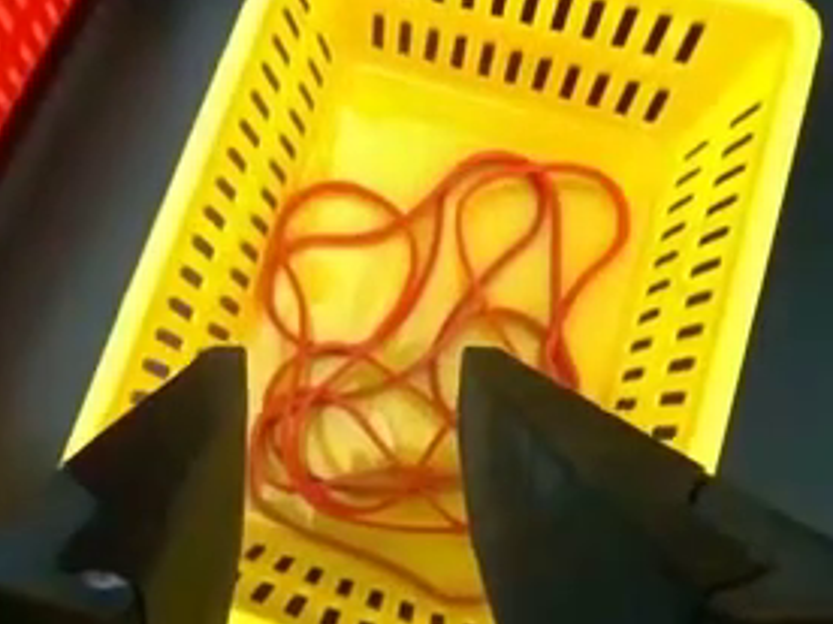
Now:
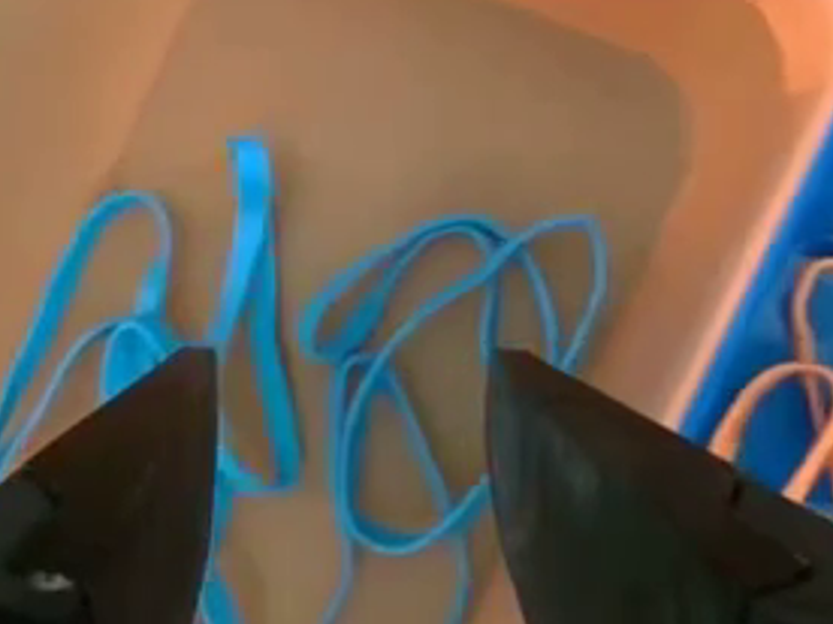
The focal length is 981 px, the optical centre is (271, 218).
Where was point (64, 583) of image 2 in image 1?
on the gripper
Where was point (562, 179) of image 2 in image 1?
out of view
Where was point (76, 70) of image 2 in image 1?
out of view
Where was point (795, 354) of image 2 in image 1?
out of view
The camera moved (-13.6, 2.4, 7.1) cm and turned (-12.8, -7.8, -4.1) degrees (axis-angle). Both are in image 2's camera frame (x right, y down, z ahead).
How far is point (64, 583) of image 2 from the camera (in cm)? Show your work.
In image 1: it moves with the camera, so can't triangulate
Depth ≈ 5.7 cm
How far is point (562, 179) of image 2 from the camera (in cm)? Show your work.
In image 1: out of view, so can't triangulate
Depth ≈ 19.8 cm
